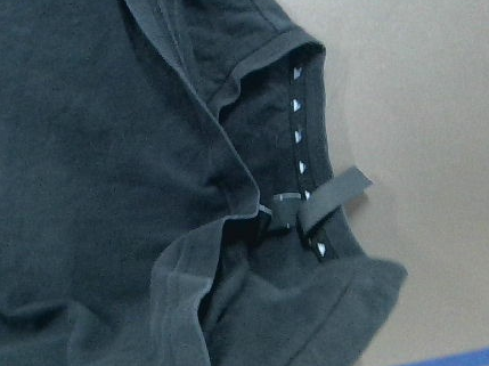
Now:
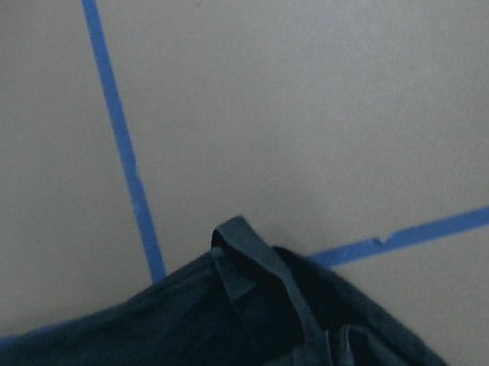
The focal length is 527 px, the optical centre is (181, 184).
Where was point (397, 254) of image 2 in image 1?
out of view
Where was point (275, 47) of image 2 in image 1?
out of view
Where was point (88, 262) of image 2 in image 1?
out of view
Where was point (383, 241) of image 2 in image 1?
out of view
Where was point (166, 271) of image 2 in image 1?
out of view
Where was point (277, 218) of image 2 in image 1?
out of view
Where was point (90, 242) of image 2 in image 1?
out of view
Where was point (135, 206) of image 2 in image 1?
out of view
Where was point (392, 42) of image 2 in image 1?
out of view
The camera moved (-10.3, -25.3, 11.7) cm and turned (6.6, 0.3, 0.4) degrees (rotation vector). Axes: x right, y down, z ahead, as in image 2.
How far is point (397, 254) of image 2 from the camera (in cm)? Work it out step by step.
Same point in image 1: out of view, so can't triangulate
Depth by eye ≈ 29.3 cm
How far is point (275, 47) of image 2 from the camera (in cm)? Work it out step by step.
Same point in image 1: out of view, so can't triangulate
Depth by eye ≈ 33.6 cm
